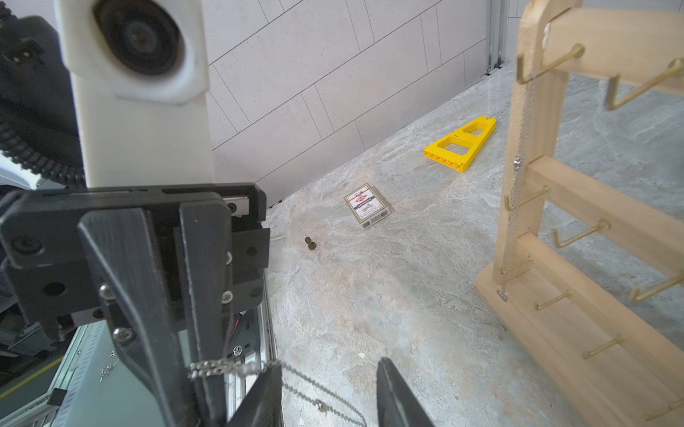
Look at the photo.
Q1. Tell me how far into the scene point (84, 149) sits, measured from the camera.
[A] 2.1 cm [B] 4.4 cm [C] 9.5 cm [D] 1.0 cm
A1. C

Q2. How far back from the lens is point (103, 403)?
[A] 44.5 cm [B] 68.4 cm
A2. A

Q3. How much more depth does point (397, 102) have than point (193, 238)?
[A] 13.5 cm [B] 59.6 cm [C] 28.3 cm
A3. B

Q4. Out of point (582, 121) and point (93, 50), which is closer in?
[A] point (93, 50) [B] point (582, 121)
A4. A

Q5. Can you measure point (613, 57) to point (93, 50)?
[A] 6.7 cm [B] 20.4 cm [C] 11.7 cm
A5. B

Q6. Tell me the distance from the camera to point (613, 57).
[A] 6.2 cm [B] 12.4 cm [C] 24.8 cm
A6. B

Q7. Distance from point (582, 121) to point (193, 238)?
[A] 121.7 cm [B] 60.1 cm
A7. B

Q8. Please determine how far apart point (397, 102) and point (84, 149) are.
[A] 69.4 cm [B] 33.1 cm [C] 145.5 cm [D] 304.8 cm
A8. A

